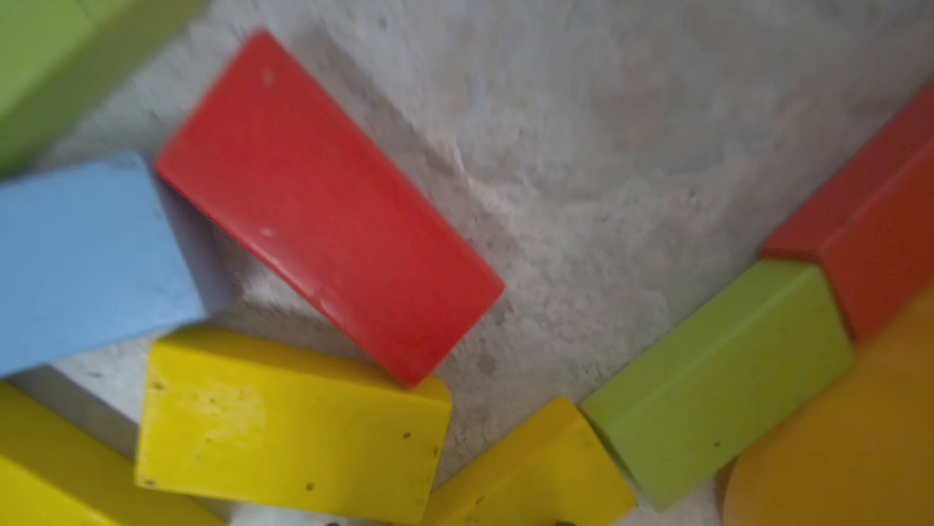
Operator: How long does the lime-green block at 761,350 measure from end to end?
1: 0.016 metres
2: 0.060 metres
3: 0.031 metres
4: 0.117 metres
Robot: 2
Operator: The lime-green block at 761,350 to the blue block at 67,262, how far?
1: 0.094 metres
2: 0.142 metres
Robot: 2
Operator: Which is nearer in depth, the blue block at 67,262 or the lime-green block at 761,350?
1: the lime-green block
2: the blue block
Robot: 2
